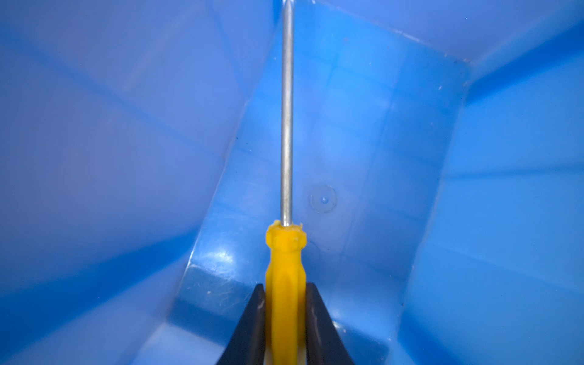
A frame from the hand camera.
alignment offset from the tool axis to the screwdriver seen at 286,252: 0.1 centimeters right, 2.3 centimeters up
